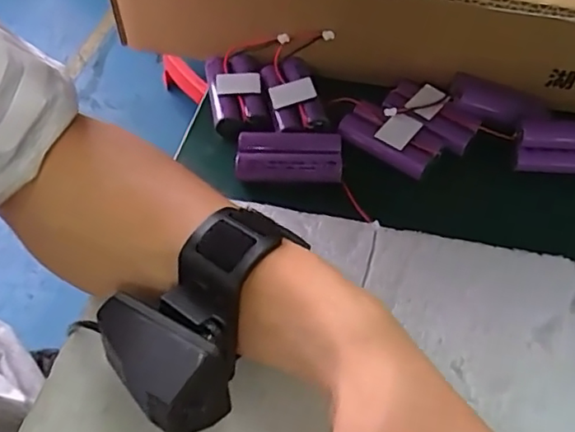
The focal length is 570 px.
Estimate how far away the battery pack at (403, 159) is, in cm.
38.1
